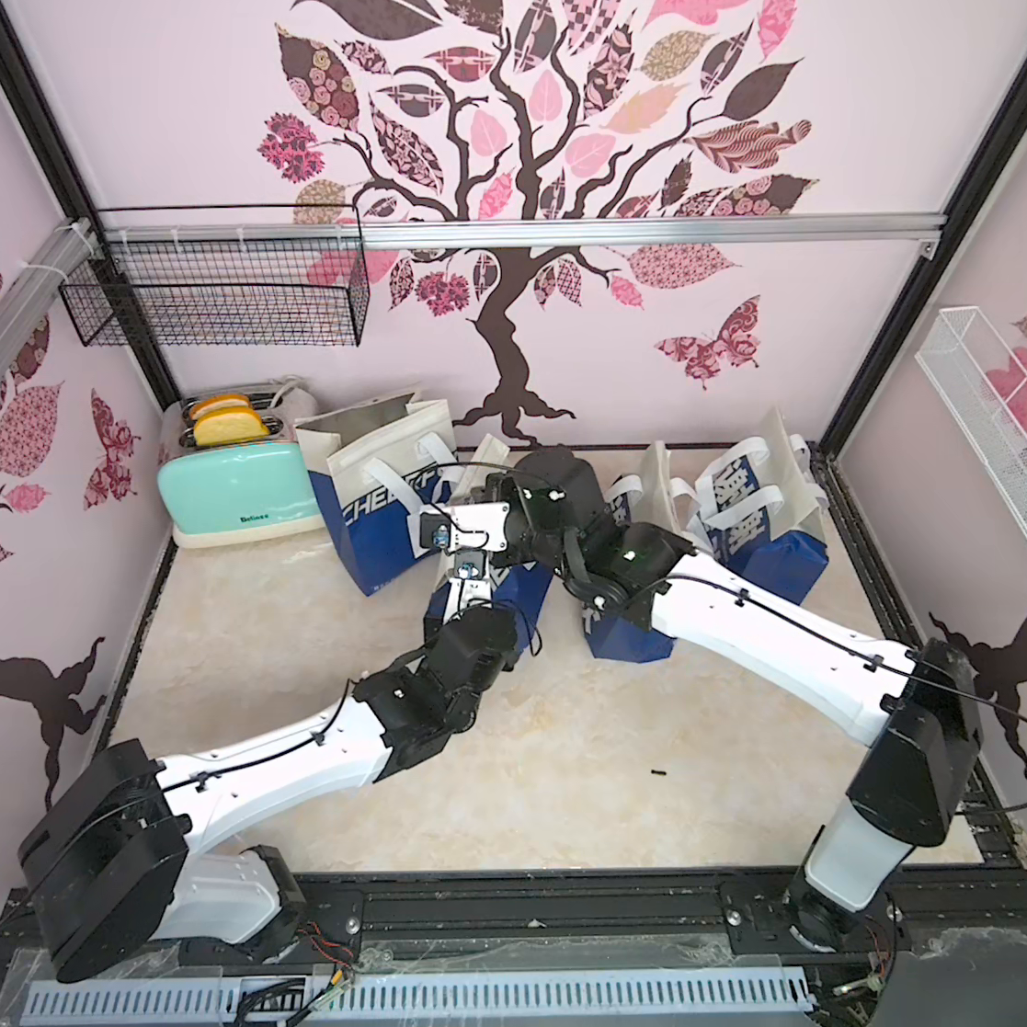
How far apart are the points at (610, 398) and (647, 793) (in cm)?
66.8
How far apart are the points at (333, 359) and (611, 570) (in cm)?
74.7
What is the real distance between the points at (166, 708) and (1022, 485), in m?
1.153
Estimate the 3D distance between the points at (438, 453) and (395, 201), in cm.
35.7
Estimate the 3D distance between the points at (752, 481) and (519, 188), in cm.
52.2
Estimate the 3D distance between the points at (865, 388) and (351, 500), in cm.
88.5
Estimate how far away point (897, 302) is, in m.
1.037
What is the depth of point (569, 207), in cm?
93.8
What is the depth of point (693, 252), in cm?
99.4
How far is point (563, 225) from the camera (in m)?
0.952
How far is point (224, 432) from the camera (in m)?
1.003
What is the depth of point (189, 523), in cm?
107.7
